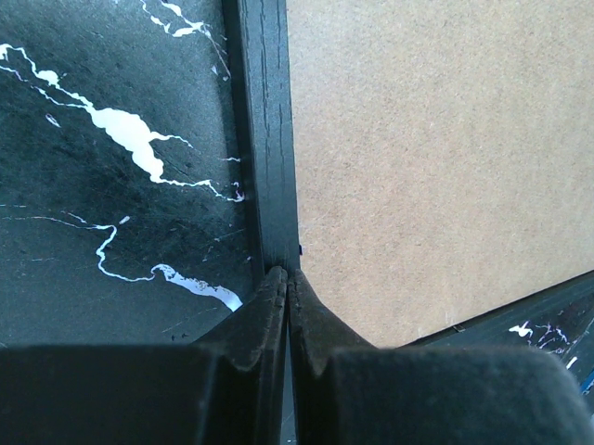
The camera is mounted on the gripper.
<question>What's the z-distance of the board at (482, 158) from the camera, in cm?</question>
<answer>18.3 cm.</answer>
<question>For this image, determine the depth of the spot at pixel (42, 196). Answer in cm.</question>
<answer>12.0 cm.</answer>
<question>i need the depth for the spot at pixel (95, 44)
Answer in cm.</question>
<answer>11.2 cm.</answer>
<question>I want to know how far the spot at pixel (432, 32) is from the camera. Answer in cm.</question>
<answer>14.8 cm.</answer>
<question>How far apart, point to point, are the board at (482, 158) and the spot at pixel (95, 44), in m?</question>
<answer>0.160 m.</answer>
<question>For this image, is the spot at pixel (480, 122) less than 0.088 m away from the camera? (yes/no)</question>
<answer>No.</answer>
